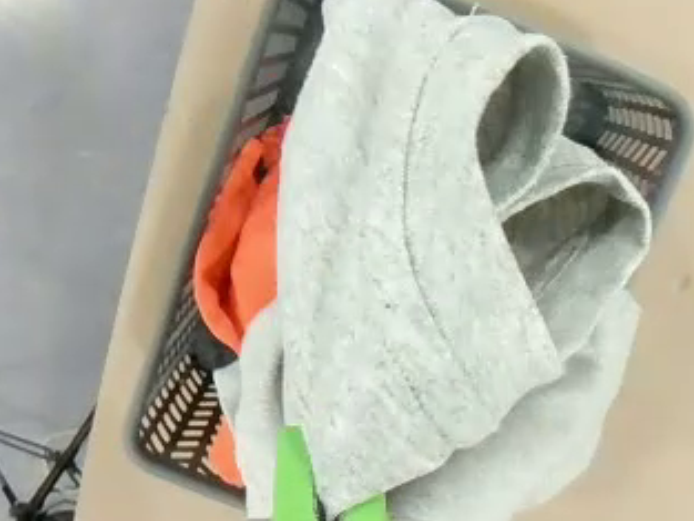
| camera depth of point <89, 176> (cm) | 142 |
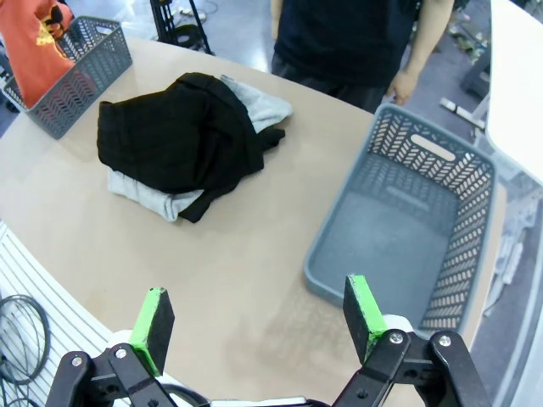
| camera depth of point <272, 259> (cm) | 48 |
